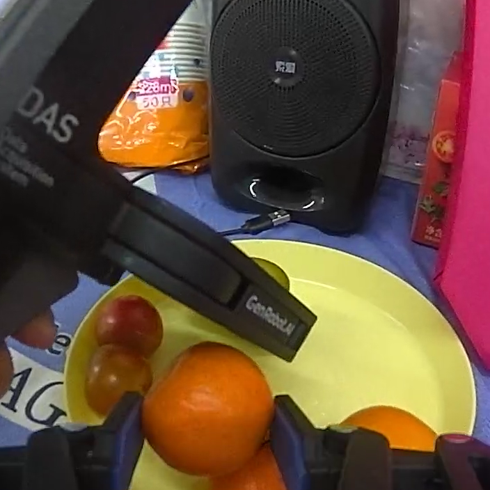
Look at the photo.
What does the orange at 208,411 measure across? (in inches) 1.4 in
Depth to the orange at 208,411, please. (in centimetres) 12.4 cm
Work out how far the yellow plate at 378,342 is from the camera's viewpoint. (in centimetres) 25.7 cm
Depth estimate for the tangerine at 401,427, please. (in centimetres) 17.0 cm
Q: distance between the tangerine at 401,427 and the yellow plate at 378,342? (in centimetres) 9.1 cm
